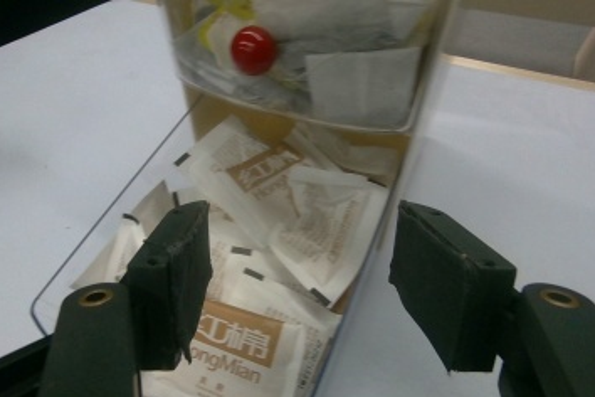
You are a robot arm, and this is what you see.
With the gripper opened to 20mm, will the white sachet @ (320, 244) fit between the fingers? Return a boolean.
False
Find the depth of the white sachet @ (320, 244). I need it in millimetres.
166mm.
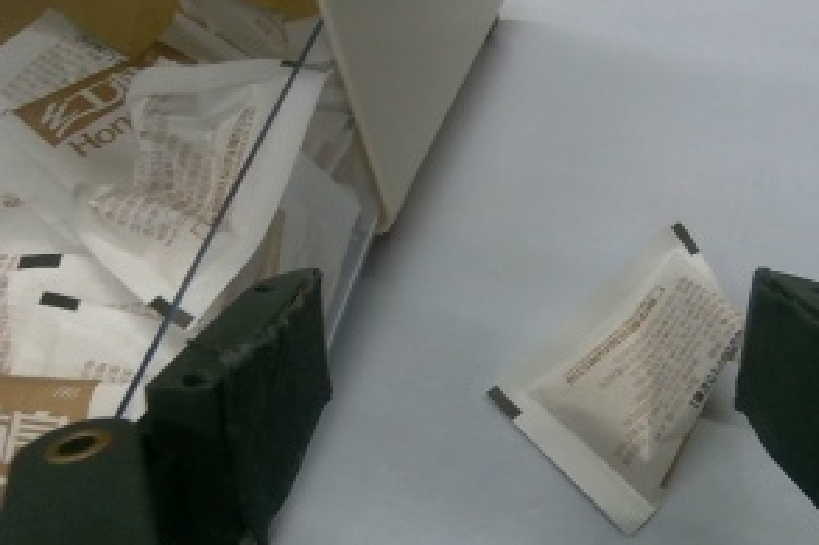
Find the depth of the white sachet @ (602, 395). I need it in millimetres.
148mm.
